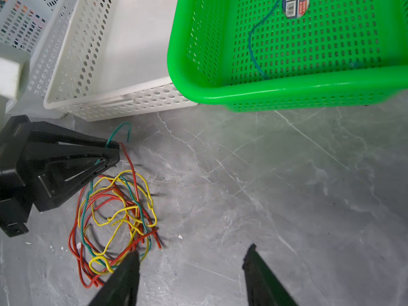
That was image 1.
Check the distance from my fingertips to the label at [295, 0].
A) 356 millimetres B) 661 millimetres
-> A) 356 millimetres
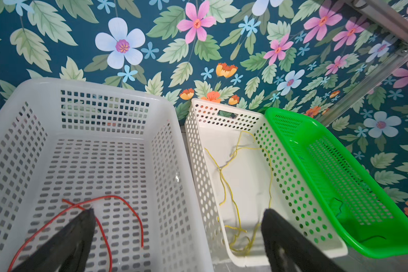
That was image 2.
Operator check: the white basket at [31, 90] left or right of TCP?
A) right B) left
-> B) left
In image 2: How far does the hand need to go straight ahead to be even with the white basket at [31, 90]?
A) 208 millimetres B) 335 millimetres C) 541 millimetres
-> A) 208 millimetres
